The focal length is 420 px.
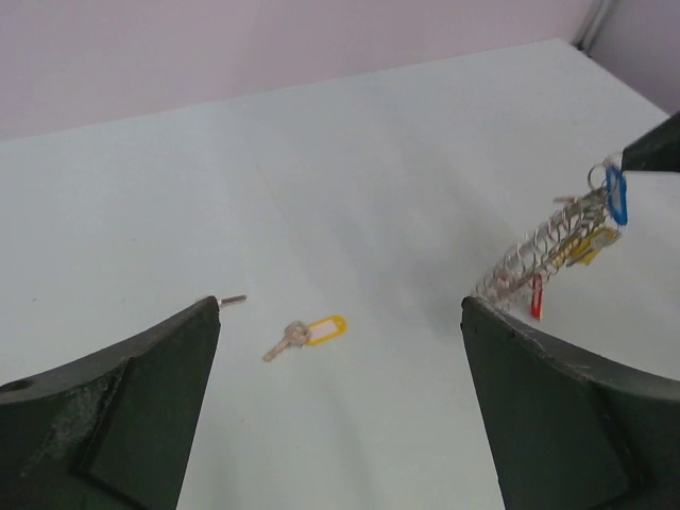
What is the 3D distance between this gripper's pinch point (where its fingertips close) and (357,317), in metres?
0.290

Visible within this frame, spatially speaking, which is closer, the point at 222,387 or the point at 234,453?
the point at 234,453

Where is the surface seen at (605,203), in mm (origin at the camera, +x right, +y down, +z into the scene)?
(185, -39, 291)

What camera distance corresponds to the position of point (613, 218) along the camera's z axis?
291 millimetres

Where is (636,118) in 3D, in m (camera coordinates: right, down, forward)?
(0.484, -0.231, 0.678)

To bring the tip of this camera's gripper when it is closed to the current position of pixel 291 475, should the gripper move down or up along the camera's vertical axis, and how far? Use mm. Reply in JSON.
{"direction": "down", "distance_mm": 165}

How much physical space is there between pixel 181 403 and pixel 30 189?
542 millimetres

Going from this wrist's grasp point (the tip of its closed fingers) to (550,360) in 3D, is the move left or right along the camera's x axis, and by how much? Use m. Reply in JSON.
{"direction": "right", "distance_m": 0.046}

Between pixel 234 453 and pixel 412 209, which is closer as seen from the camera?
pixel 234 453

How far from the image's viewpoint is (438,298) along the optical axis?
0.454 meters

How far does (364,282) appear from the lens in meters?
0.461

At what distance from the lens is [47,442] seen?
2.51 inches

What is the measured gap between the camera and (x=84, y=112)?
57.5cm

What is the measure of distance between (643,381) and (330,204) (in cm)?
46.5

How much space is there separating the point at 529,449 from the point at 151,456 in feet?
0.291

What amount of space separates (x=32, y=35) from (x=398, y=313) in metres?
0.538

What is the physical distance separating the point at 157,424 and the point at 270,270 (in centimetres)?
36.6

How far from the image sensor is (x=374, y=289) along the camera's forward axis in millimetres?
456

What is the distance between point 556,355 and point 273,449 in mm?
321

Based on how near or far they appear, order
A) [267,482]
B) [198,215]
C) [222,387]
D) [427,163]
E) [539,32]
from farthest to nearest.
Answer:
[539,32]
[427,163]
[198,215]
[222,387]
[267,482]

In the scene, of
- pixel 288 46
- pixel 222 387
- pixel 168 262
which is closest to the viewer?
pixel 222 387

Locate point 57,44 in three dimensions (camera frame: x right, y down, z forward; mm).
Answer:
(-350, -262, 504)

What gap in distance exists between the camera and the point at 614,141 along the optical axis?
63.6 centimetres

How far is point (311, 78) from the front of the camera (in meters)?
0.676

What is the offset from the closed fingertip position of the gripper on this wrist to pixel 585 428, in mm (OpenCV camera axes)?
(45, 13, -76)

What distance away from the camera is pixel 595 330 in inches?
17.37
